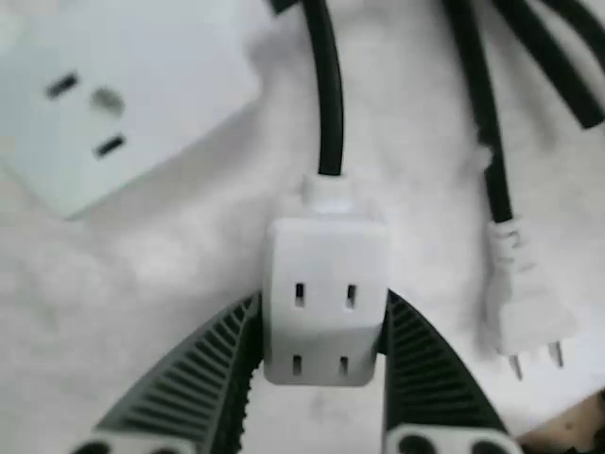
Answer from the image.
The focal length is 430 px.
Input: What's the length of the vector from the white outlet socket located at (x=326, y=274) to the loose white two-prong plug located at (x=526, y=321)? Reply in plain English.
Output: The distance from the white outlet socket located at (x=326, y=274) to the loose white two-prong plug located at (x=526, y=321) is 0.07 metres.
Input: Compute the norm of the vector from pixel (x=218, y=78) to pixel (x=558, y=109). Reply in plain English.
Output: The 3D distance between pixel (x=218, y=78) and pixel (x=558, y=109) comes to 0.08 metres.
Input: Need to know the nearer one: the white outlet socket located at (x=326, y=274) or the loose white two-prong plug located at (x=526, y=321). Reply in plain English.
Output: Measured from the camera, the closer of the white outlet socket located at (x=326, y=274) and the loose white two-prong plug located at (x=526, y=321) is the white outlet socket.
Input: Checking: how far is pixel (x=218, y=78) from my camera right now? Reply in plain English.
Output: The scene depth at pixel (x=218, y=78) is 0.08 metres.
